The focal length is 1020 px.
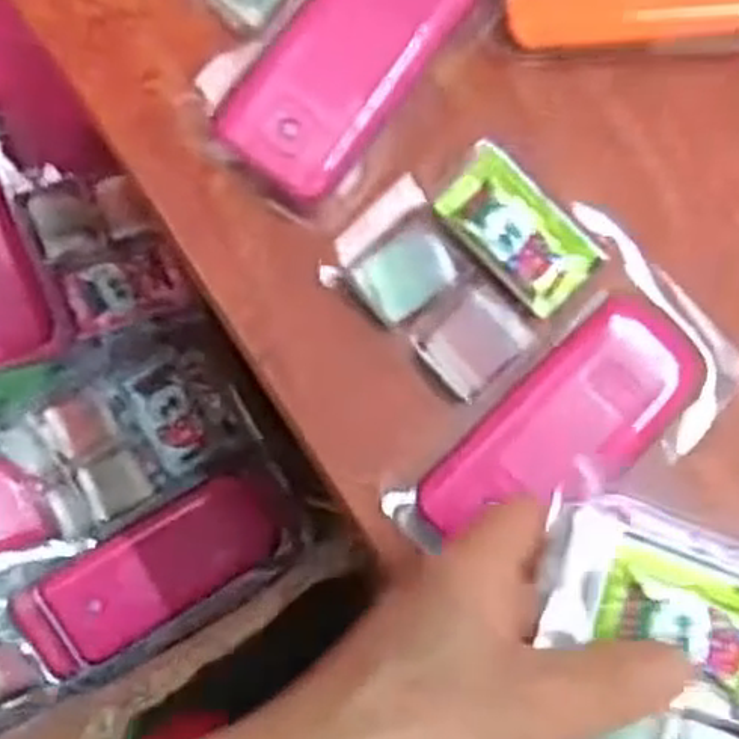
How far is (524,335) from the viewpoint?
348 mm

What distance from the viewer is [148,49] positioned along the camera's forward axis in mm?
368

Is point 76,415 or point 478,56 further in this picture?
point 76,415

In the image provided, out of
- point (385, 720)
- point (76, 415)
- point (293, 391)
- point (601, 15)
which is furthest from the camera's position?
point (76, 415)

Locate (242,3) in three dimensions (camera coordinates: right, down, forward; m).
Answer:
(-0.042, -0.122, 0.368)

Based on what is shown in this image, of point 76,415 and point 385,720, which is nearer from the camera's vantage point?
point 385,720

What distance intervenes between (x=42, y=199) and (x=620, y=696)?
373 mm

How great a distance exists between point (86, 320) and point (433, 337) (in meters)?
0.216

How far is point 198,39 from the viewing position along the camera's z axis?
371 millimetres

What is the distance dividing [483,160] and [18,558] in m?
0.286

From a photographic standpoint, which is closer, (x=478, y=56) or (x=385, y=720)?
(x=385, y=720)

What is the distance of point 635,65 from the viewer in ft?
1.293

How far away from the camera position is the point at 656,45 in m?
0.393

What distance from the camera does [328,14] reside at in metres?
0.363

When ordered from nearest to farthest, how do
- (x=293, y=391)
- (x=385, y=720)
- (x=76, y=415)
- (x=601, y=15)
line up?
(x=385, y=720), (x=293, y=391), (x=601, y=15), (x=76, y=415)

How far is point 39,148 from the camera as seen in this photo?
0.526 meters

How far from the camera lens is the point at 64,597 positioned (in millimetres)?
459

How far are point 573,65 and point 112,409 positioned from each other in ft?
0.823

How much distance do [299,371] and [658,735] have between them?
0.165 metres

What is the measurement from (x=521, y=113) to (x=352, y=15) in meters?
0.068

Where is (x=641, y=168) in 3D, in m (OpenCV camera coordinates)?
(0.102, -0.074, 0.389)

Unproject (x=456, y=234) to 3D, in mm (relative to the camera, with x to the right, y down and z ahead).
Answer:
(30, -44, 351)

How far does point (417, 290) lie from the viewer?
0.347 m
